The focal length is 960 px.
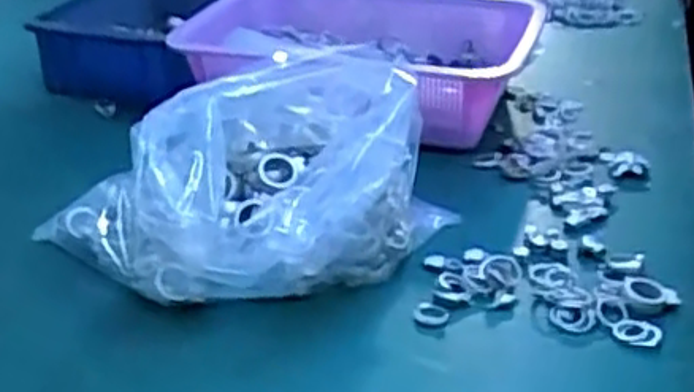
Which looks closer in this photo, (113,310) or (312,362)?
(312,362)

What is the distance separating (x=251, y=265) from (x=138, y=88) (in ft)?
1.184

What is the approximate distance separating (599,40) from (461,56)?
0.589ft

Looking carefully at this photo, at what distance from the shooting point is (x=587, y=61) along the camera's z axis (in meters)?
0.995

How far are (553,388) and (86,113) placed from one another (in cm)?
54.9

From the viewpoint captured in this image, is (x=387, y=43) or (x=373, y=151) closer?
(x=373, y=151)

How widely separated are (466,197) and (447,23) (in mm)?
296

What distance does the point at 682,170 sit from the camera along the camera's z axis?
0.763 meters

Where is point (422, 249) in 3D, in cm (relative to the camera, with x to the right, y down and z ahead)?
(5.2, 3.7, 66.4)

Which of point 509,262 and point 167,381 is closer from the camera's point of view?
point 167,381

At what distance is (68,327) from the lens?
0.589 m

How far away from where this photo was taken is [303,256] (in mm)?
597

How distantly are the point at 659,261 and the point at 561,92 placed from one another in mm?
308

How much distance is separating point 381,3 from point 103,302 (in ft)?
1.623

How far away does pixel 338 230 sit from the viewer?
2.000 ft

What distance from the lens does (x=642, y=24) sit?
106.3 centimetres

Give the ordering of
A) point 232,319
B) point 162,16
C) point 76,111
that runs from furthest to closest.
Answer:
point 162,16 > point 76,111 > point 232,319

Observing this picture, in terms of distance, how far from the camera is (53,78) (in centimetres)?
92.3

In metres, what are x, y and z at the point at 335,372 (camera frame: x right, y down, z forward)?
(-0.007, 0.100, 0.542)

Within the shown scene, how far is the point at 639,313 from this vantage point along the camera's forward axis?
596mm

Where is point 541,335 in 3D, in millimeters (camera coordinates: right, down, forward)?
(118, 85, 589)

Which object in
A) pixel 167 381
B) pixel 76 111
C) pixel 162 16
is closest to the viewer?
pixel 167 381

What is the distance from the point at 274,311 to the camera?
59.0 centimetres
